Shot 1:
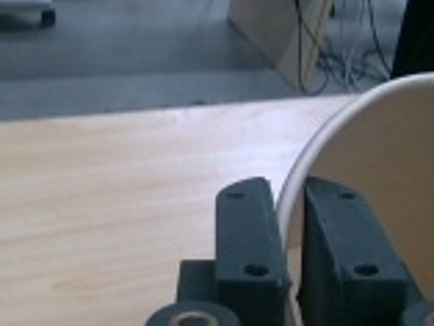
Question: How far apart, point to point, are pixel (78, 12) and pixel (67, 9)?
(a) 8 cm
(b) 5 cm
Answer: b

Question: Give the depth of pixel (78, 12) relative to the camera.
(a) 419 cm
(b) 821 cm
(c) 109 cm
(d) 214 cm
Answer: d

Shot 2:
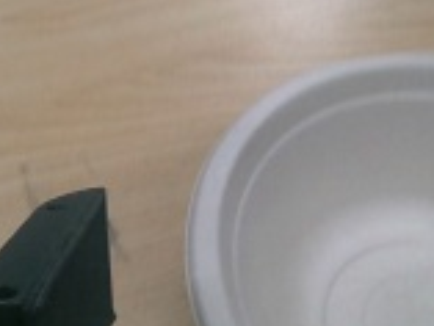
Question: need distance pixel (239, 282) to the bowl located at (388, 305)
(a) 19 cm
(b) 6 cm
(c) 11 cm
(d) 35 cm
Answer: b

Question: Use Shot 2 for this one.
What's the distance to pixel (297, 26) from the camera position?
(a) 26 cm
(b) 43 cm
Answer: a

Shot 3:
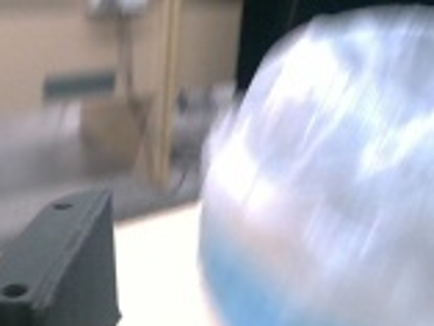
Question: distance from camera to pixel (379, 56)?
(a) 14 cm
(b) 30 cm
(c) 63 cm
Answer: b

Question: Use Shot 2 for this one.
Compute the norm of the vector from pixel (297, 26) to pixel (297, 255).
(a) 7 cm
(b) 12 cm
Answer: b

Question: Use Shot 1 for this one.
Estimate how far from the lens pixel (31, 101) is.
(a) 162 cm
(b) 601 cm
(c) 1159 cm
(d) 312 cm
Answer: a

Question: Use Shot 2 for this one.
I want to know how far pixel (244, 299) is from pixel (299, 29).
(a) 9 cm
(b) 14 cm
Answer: b

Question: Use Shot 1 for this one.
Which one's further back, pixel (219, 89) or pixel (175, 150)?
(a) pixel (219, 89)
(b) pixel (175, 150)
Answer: a

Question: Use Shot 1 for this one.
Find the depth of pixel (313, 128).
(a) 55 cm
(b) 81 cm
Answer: a

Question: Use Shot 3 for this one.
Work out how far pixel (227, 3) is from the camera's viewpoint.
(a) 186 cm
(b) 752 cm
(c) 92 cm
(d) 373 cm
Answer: a

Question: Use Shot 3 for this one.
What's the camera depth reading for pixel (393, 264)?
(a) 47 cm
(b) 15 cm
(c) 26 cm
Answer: b

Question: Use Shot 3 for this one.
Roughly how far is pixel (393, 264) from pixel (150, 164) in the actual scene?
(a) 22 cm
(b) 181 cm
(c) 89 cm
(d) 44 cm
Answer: b

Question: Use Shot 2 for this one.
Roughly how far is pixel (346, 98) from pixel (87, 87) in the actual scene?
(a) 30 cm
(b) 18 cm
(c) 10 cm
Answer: c

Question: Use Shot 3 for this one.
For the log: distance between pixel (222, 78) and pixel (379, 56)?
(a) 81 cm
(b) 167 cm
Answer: b

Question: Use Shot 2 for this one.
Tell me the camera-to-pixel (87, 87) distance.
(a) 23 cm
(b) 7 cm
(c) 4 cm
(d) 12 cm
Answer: a

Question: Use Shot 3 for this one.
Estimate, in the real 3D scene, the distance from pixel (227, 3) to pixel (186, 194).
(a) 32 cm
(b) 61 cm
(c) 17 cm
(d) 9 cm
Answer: b

